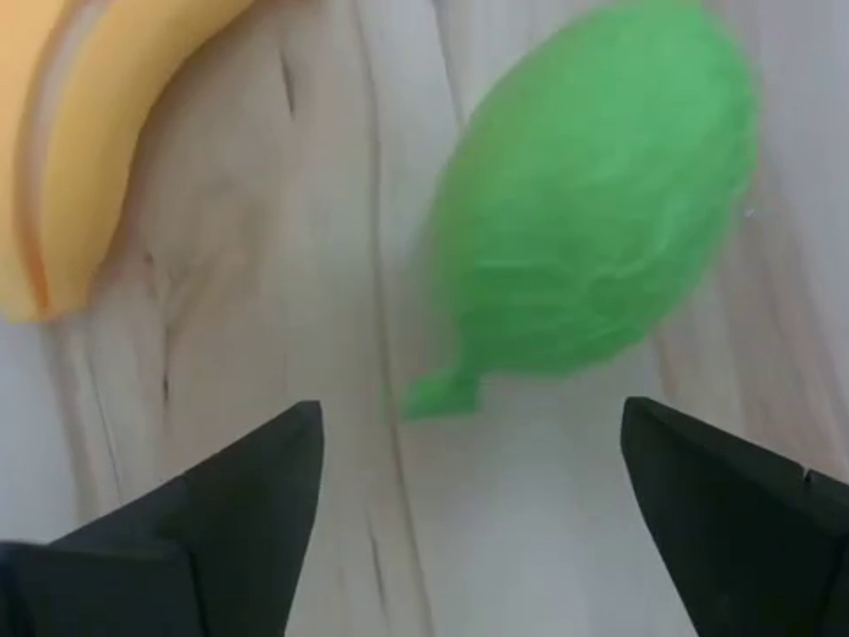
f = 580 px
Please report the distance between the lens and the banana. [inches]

The camera is separated from the banana by 3.8 in.

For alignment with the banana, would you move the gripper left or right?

With respect to the fingers, the banana is located on the left.

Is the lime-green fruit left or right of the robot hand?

To bring the tool in line with the lime-green fruit, nudge it right.

